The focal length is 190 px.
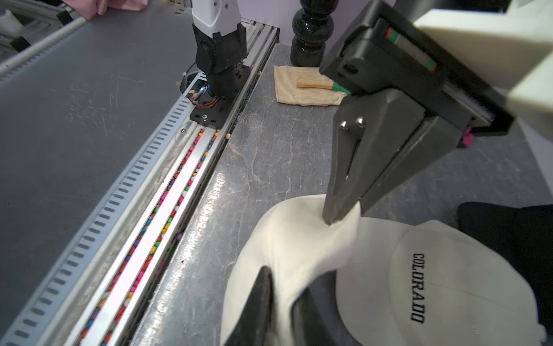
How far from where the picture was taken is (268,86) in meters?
0.488

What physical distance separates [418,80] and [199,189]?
1.128 ft

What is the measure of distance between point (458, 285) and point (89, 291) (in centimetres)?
47.1

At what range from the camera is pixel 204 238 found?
1.016ft

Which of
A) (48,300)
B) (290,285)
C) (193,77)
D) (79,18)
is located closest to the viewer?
(290,285)

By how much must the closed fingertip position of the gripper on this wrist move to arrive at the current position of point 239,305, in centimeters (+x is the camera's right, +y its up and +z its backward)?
(-2.2, -2.1, -1.3)

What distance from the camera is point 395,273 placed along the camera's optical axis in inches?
11.07

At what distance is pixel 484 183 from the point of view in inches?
16.34

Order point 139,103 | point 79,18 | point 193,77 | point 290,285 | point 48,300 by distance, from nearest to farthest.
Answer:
point 290,285 → point 48,300 → point 139,103 → point 193,77 → point 79,18

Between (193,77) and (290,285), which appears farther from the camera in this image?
(193,77)

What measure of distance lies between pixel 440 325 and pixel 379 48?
28.2 cm

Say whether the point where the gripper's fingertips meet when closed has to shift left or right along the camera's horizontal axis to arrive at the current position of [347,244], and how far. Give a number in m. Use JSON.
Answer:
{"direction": "right", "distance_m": 0.037}

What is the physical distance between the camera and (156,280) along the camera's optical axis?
0.928ft

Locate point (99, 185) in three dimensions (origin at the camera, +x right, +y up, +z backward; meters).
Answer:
(-0.307, -0.028, -0.333)

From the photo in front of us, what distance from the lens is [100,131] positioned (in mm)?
381

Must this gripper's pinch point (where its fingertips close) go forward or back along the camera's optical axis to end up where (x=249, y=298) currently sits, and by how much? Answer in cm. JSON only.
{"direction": "back", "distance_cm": 2.3}

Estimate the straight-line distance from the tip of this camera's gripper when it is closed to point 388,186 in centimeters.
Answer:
7.4

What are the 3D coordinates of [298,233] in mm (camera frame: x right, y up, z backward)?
(11, -34, -107)

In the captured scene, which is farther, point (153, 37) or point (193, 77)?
point (153, 37)

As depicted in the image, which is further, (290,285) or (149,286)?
(149,286)

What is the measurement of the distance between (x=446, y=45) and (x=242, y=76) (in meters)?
0.459

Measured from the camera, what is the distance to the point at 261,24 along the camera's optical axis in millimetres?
623

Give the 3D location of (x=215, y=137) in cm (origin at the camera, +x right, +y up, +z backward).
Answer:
(-13.0, 6.0, -40.5)

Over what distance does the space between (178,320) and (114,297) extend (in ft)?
0.310

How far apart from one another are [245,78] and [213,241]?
364mm

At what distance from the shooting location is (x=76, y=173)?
0.338 meters

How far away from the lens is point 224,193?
0.348m
